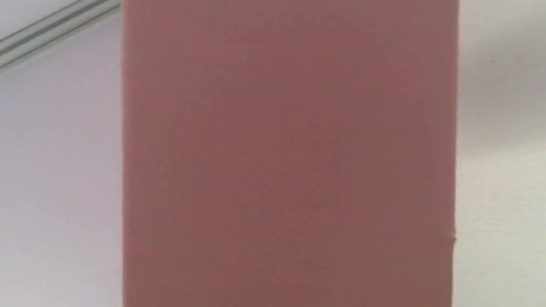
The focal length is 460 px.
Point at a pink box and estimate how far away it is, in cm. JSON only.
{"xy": [289, 69], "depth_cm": 5.7}
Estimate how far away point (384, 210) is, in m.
0.058
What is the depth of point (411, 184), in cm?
5.8
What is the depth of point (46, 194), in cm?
73.8
